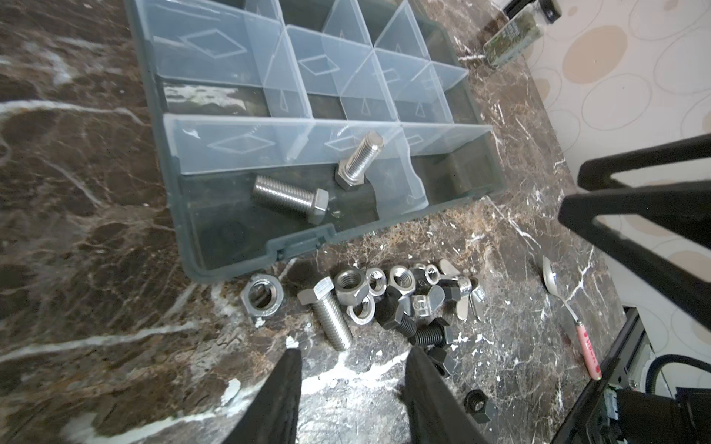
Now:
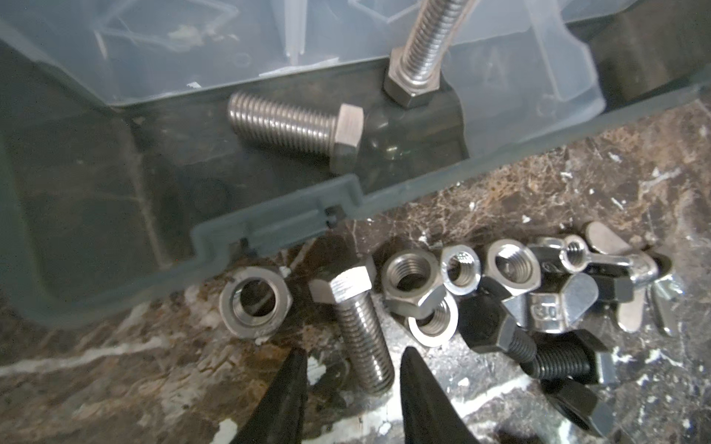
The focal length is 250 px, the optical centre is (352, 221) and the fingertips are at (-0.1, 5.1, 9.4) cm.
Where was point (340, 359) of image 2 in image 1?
[307, 338]
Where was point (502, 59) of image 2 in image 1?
[392, 174]
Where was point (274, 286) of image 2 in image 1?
[273, 287]
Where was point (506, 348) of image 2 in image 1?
[399, 322]
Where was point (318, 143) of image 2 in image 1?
[303, 207]
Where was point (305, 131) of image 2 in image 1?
[297, 200]
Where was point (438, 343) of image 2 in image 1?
[365, 323]
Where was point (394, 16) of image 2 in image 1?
[343, 149]
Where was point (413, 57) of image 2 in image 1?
[351, 168]
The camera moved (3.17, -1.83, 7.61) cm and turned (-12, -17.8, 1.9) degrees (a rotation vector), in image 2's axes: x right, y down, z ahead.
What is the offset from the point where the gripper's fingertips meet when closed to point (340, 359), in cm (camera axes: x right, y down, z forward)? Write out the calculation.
Match in image 1: (307, 338)
Lens distortion: small
Without the rotation = (307, 338) rotated by (12, 17.8, -1.9) degrees = (389, 278)
Parallax in y = 278 - 359 = -81 px
Pixels from centre = 278 - 221 = 57 px
Depth = (focal length · move down - pixels from centre · move ahead) / parallax = (250 · (-1.83) - 57 · 7.61) / (-81) = (-457.5 - 433.77) / (-81) = -891.27 / (-81) = 11.0 cm
Right of the camera ≈ -0.5 cm
Down from the camera ≈ 5.7 cm
Offset = (right, down, depth) - fingertips = (-0.5, 5.7, 11.0) - (-0.1, 5.1, 9.4) = (-0.4, 0.6, 1.6) cm
Between the fingers? maybe
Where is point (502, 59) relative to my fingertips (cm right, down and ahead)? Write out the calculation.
Match in image 1: (392, 174)
Lens distortion: small, but non-square pixels can throw off triangulation
Depth by eye ≈ 9.4 cm
Right of the camera ≈ 5.7 cm
Down from the camera ≈ -5.7 cm
Offset = (right, down, depth) - fingertips = (5.7, -5.7, 9.4) - (-0.1, 5.1, 9.4) = (5.8, -10.8, 0.0) cm
Between the fingers? no
